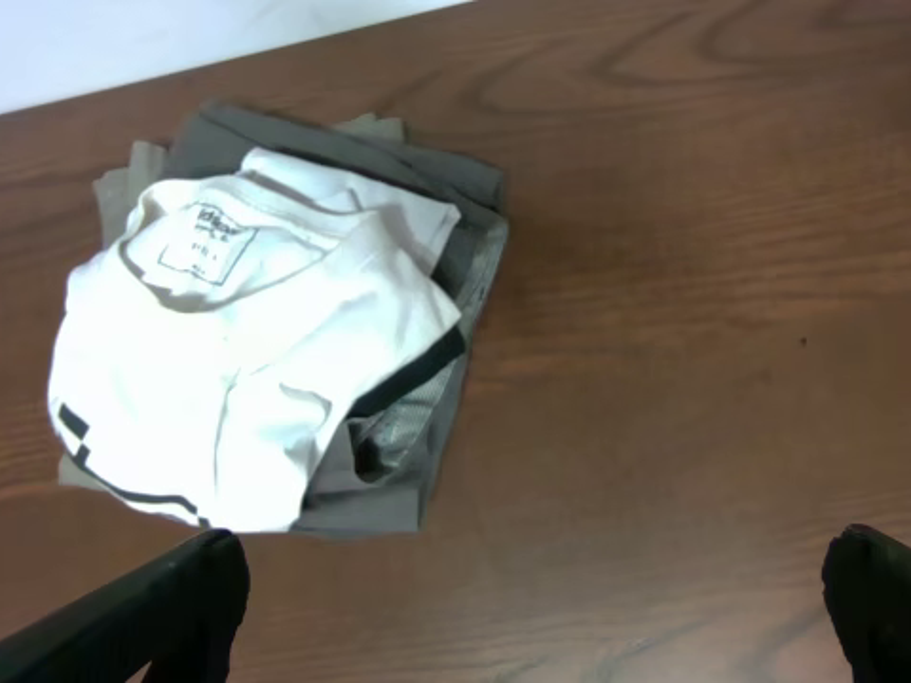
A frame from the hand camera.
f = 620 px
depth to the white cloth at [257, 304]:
322 mm
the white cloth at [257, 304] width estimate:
227 mm
